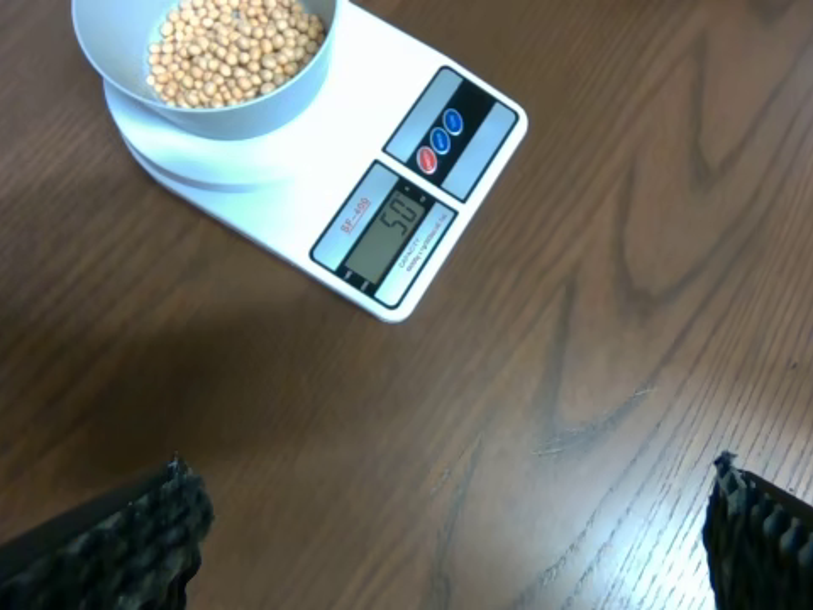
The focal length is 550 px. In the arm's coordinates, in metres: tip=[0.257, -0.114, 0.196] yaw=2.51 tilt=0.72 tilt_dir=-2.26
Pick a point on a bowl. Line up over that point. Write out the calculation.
Bowl: pixel (116, 24)
Going straight down, the gripper lands at: (437, 468)
Error right in the picture ≈ -0.161 m
Error up in the picture ≈ 0.205 m
Picture right, in the arm's axes = (cos(yaw), sin(yaw)) = (cos(2.51), sin(2.51)) = (-0.807, 0.590)
Picture up, in the arm's axes = (-sin(yaw), cos(yaw)) = (-0.590, -0.807)
Move = error right × picture right + error up × picture up = -0.161 × (-0.807, 0.590) + 0.205 × (-0.590, -0.807) = (0.009, -0.260) m
Target = tip + move = (0.257, -0.114) + (0.009, -0.260) = (0.266, -0.374) m
Distance to move = √(0.009² + (-0.260)²) = 0.260 m
Lined up already (within 0.02 m)? 0.260 ≥ 0.02, so no
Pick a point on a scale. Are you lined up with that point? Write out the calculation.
Scale: pixel (353, 188)
Going straight down, the gripper lands at: (437, 468)
Error right in the picture ≈ -0.050 m
Error up in the picture ≈ 0.147 m
Picture right, in the arm's axes = (cos(yaw), sin(yaw)) = (cos(2.51), sin(2.51)) = (-0.807, 0.590)
Picture up, in the arm's axes = (-sin(yaw), cos(yaw)) = (-0.590, -0.807)
Move = error right × picture right + error up × picture up = -0.050 × (-0.807, 0.590) + 0.147 × (-0.590, -0.807) = (-0.046, -0.148) m
Target = tip + move = (0.257, -0.114) + (-0.046, -0.148) = (0.211, -0.262) m
Distance to move = √((-0.046)² + (-0.148)²) = 0.155 m
Lined up (within 0.02 m)? 0.155 ≥ 0.02, so no
